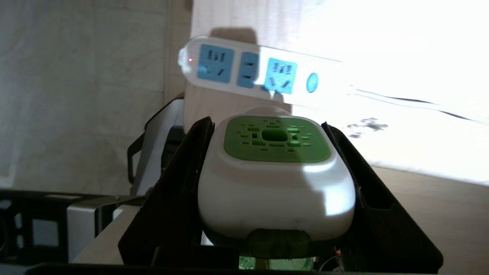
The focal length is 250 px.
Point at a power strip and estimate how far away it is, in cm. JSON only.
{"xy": [245, 69], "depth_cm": 25.1}
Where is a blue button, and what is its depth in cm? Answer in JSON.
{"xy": [311, 85], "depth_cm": 25.6}
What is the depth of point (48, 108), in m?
1.21
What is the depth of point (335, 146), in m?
0.10
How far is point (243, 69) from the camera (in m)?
0.25
